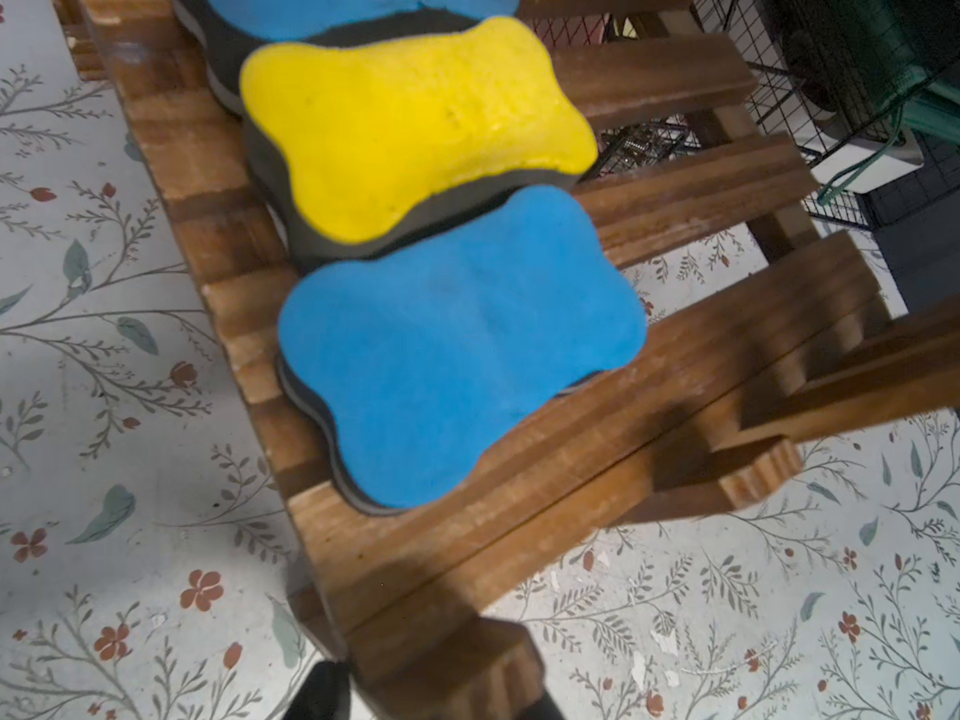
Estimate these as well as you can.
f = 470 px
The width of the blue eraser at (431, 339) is 4 centimeters.
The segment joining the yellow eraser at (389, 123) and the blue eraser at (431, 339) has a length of 4 centimeters.
